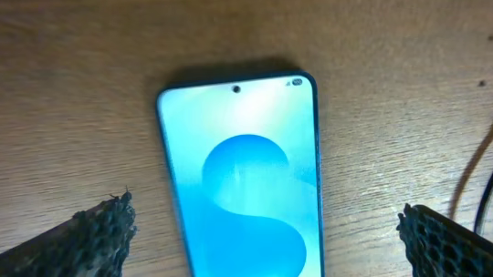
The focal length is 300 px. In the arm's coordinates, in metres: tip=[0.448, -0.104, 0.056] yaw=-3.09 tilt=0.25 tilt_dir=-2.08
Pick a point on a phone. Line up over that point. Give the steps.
Phone: at (240, 123)
Spot straight below the gripper: (256, 156)
Offset right in the picture ≈ -0.007 m
Offset up in the picture ≈ 0.017 m
Picture right, in the arm's axes = (cos(yaw), sin(yaw)) = (cos(-3.09), sin(-3.09)) = (-0.999, -0.052)
Picture up, in the arm's axes = (-sin(yaw), cos(yaw)) = (0.052, -0.999)
Move = offset right · picture right + offset up · picture up = -0.007 · (-0.999, -0.052) + 0.017 · (0.052, -0.999) = (0.008, -0.017) m
Target = tip + move = (0.448, -0.104) + (0.008, -0.017) = (0.456, -0.121) m
Length of the move = √(0.008² + (-0.017)²) = 0.019 m
Already lined up (within 0.02 m)? 0.019 < 0.02, so yes
